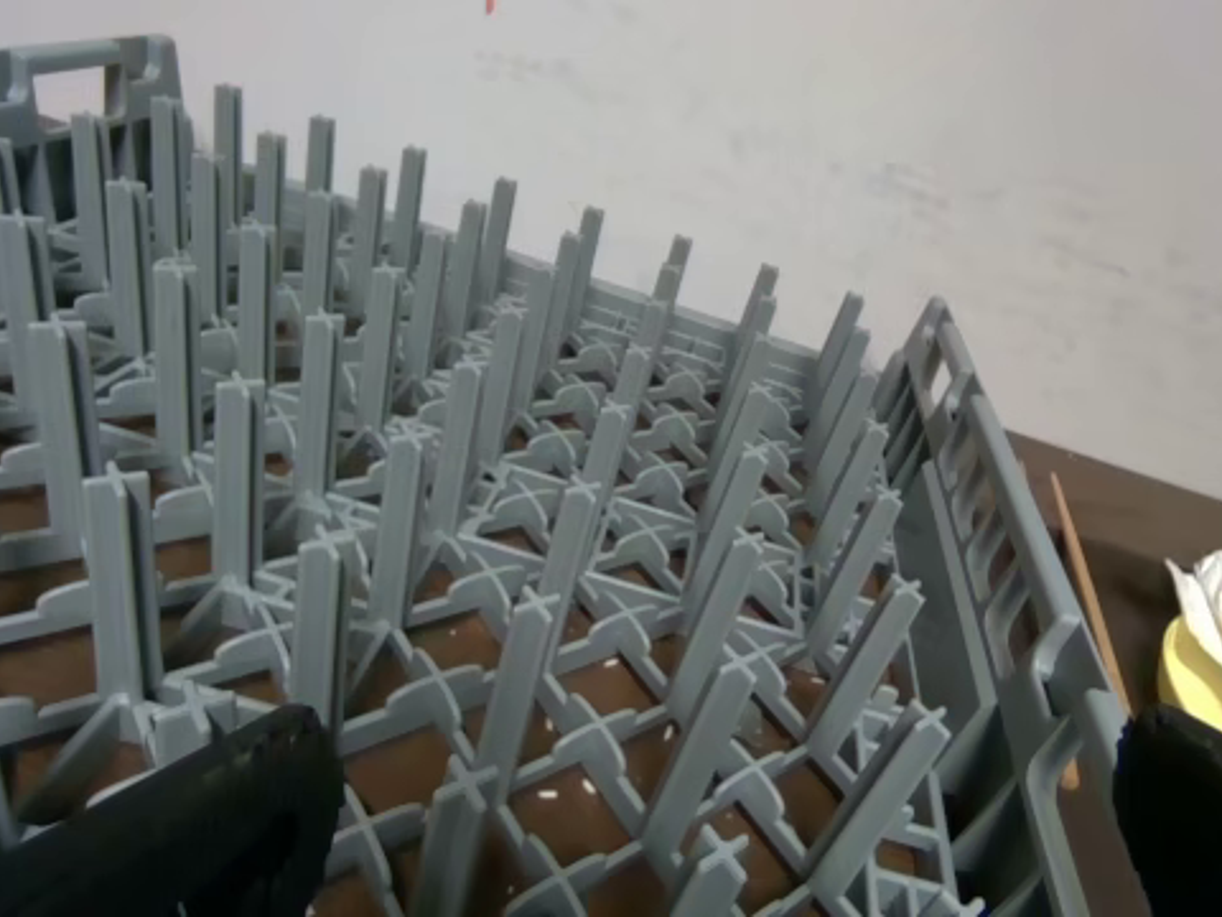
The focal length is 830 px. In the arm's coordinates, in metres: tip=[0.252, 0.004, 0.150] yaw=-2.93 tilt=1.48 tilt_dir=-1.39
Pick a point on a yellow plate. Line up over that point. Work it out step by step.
Yellow plate: at (1200, 689)
Where the gripper would land: below the image
Gap right in the image: about 0.297 m
Gap up in the image: about 0.222 m
Image right, in the arm's axes = (cos(yaw), sin(yaw)) = (cos(-2.93), sin(-2.93)) = (-0.978, -0.210)
Image up, in the arm's axes = (-sin(yaw), cos(yaw)) = (0.210, -0.978)
Move = gap right * image right + gap up * image up = 0.297 * (-0.978, -0.210) + 0.222 * (0.210, -0.978) = (-0.244, -0.279) m
Target = tip + move = (0.252, 0.004) + (-0.244, -0.279) = (0.008, -0.275) m
Length of the move = sqrt((-0.244)^2 + (-0.279)^2) = 0.371 m
Lined up already (within 0.02 m)? 0.371 >= 0.02, so no
